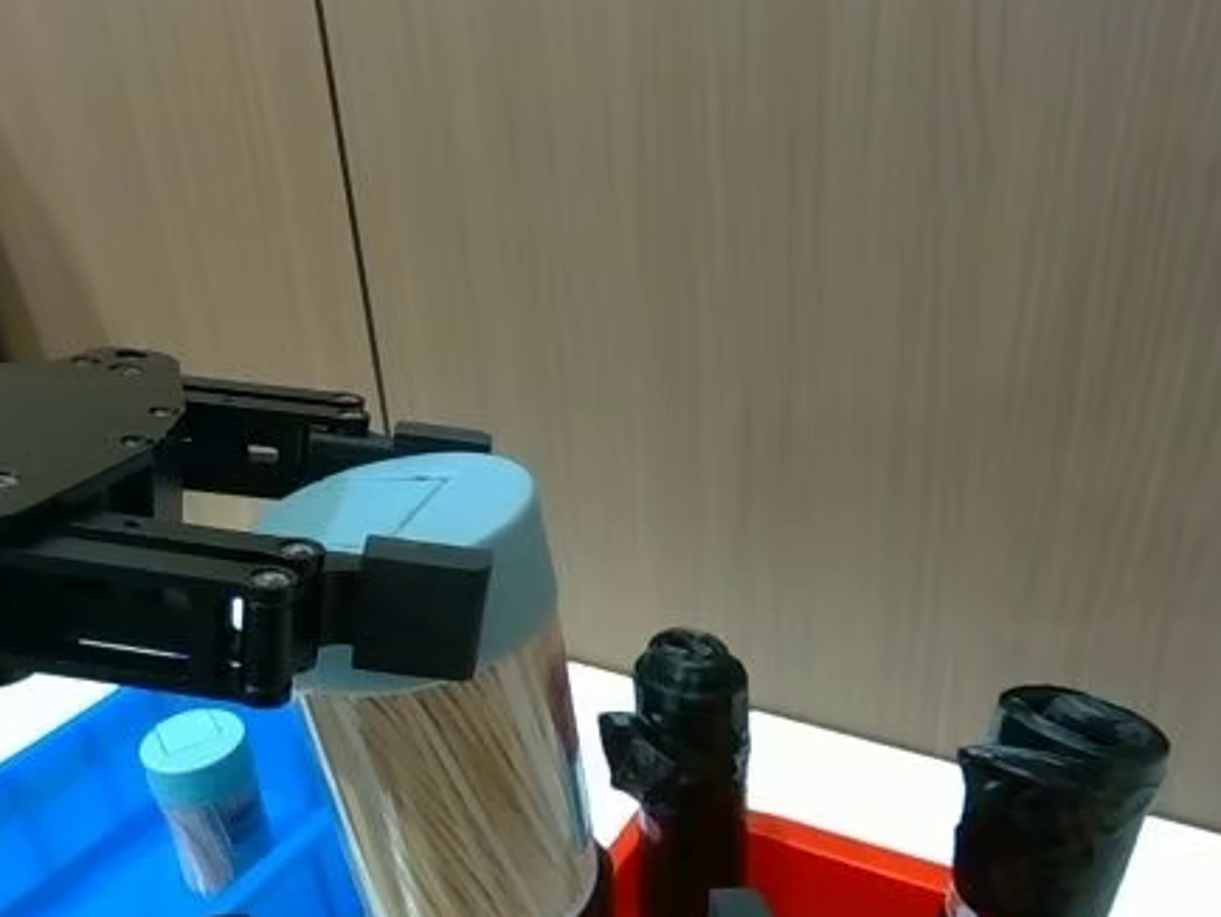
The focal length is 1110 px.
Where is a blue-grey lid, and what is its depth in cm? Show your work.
Location: (195, 755)
Endpoints: (142, 761), (249, 752)
Apparent size = √((249 - 142)² + (761 - 752)²) = 107 px
True size ≈ 4.8 cm
Depth = focal length · true size / apparent size = 1110 · 4.8 / 107 = 49.8 cm
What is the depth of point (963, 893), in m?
0.350
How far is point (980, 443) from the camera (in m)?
0.488
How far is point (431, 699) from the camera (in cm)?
17.1
